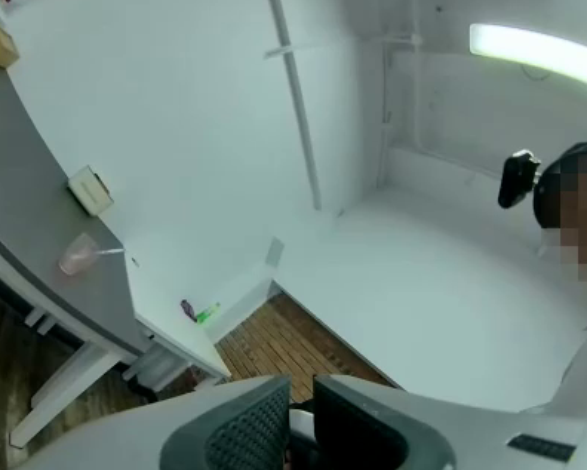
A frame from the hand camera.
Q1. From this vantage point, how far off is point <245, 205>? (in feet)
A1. approx. 4.6 ft

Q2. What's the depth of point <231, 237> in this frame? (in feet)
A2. approx. 4.7 ft

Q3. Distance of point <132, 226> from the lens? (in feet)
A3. approx. 3.3 ft

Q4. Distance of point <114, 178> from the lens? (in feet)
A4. approx. 2.8 ft

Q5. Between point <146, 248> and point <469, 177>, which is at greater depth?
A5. point <469, 177>

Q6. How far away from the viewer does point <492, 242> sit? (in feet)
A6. approx. 4.6 ft

